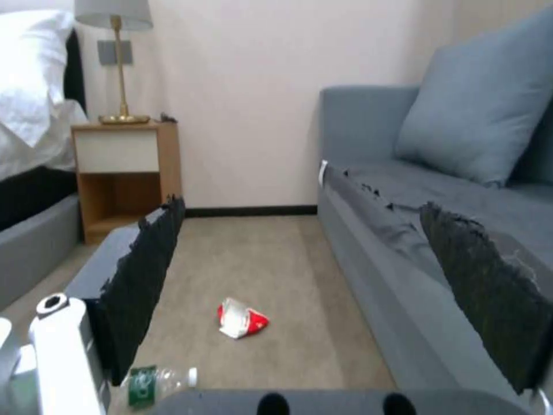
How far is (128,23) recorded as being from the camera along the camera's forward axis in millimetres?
1322

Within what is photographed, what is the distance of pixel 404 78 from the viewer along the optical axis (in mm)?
1640

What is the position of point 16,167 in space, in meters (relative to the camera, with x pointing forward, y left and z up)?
(1.009, 0.941, 0.112)

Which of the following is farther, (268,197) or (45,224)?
(268,197)

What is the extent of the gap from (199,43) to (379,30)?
3.319 ft

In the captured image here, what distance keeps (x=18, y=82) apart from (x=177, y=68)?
0.724 meters

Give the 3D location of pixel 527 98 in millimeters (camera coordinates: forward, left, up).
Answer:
(901, -801, 266)

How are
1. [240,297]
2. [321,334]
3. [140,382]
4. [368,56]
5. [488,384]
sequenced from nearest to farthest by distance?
[488,384] → [140,382] → [321,334] → [240,297] → [368,56]

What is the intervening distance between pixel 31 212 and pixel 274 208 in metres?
1.147

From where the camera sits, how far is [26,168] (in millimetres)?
1050

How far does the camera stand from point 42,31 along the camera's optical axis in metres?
1.360

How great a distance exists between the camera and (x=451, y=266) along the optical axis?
0.323ft

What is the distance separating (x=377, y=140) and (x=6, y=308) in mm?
1641

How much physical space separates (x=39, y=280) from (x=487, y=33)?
1875mm

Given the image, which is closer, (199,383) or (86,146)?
(199,383)

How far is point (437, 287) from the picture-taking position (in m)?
0.477

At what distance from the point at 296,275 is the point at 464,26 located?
1400 millimetres

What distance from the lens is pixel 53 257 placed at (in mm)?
1149

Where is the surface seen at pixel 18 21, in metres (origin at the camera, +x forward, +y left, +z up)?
(1.333, 1.232, 0.667)

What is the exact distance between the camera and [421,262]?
530 mm

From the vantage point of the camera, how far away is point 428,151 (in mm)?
1190

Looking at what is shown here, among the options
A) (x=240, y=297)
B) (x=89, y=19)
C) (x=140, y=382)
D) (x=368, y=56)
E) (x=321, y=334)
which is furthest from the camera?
(x=368, y=56)
